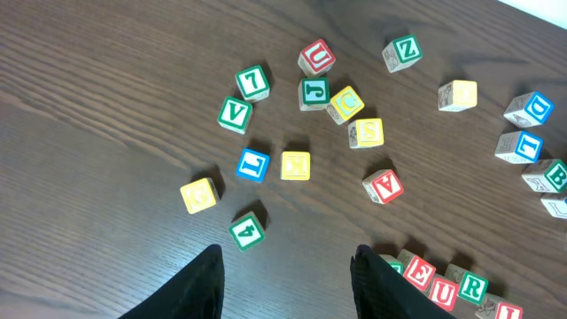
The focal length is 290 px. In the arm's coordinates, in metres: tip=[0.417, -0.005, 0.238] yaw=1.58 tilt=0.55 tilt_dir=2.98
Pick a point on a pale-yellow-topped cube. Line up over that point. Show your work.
Pale-yellow-topped cube: at (296, 159)
Where the gripper would land: (262, 206)
Gap right in the picture ≈ 0.035 m
Gap up in the picture ≈ 0.053 m
Picture right, in the arm's axes = (cos(yaw), sin(yaw)) = (cos(1.58), sin(1.58)) = (-0.009, 1.000)
Picture up, in the arm's axes = (-sin(yaw), cos(yaw)) = (-1.000, -0.009)
Move = gap right · picture right + gap up · picture up = 0.035 · (-0.009, 1.000) + 0.053 · (-1.000, -0.009) = (-0.053, 0.035) m
New position = tip + move = (0.417, -0.005) + (-0.053, 0.035) = (0.364, 0.030) m
Length of the move = √((-0.053)² + 0.035²) = 0.064 m
Already lined up (within 0.02 m)? 0.064 ≥ 0.02, so no
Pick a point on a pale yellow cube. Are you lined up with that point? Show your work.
Pale yellow cube: at (347, 105)
Where the gripper would land: (262, 206)
Gap right in the picture ≈ 0.092 m
Gap up in the picture ≈ 0.115 m
Picture right, in the arm's axes = (cos(yaw), sin(yaw)) = (cos(1.58), sin(1.58)) = (-0.009, 1.000)
Picture up, in the arm's axes = (-sin(yaw), cos(yaw)) = (-1.000, -0.009)
Move = gap right · picture right + gap up · picture up = 0.092 · (-0.009, 1.000) + 0.115 · (-1.000, -0.009) = (-0.116, 0.091) m
New position = tip + move = (0.417, -0.005) + (-0.116, 0.091) = (0.301, 0.086) m
Length of the move = √((-0.116)² + 0.091²) = 0.147 m
Lined up (within 0.02 m)? 0.147 ≥ 0.02, so no
